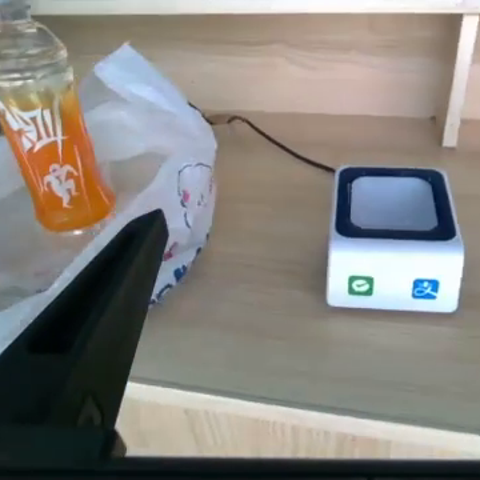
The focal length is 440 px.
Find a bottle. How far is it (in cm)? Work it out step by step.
Position in the image: (16, 52)
Edge pixels: (2, 127), (76, 94)
Size in the image = sqrt((76 - 2)^2 + (127 - 94)^2) = 81 px
True size: about 5.3 cm
Depth = focal length * true size / size in the image = 440 * 5.3 / 81 = 28.8 cm
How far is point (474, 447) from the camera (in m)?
0.235
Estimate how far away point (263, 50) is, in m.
0.584
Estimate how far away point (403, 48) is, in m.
0.547
